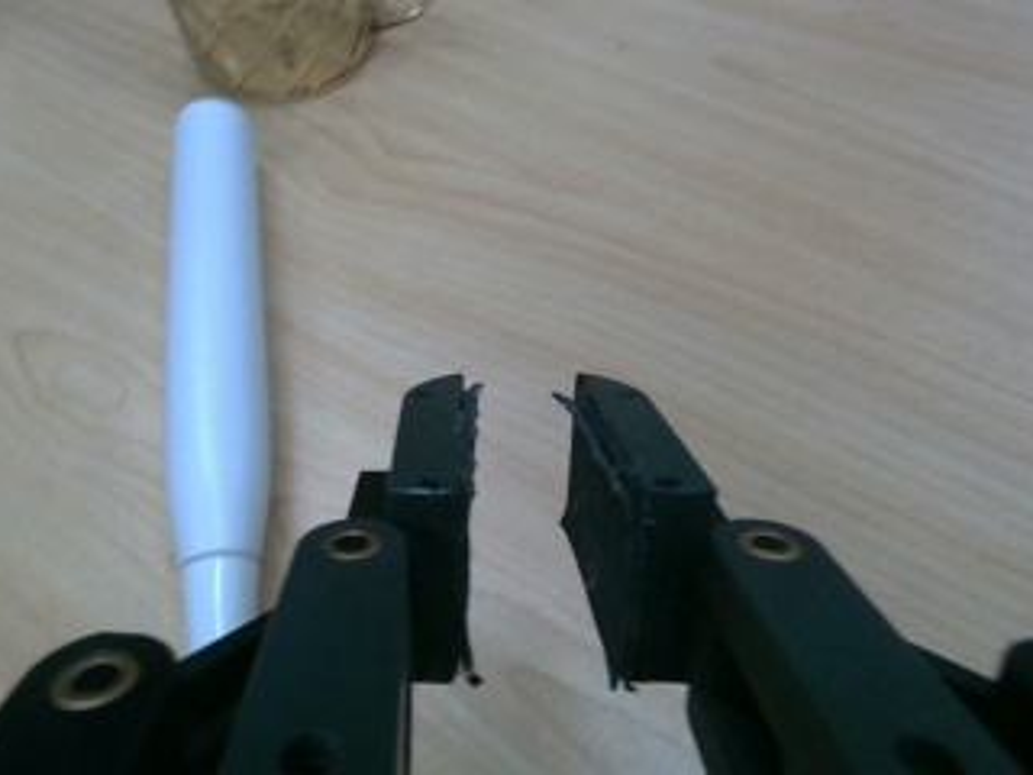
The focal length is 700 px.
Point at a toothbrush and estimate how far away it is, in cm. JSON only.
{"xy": [217, 340], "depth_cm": 17.2}
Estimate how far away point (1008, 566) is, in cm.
15.3
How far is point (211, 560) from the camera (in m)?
0.151
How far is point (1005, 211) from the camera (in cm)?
21.0
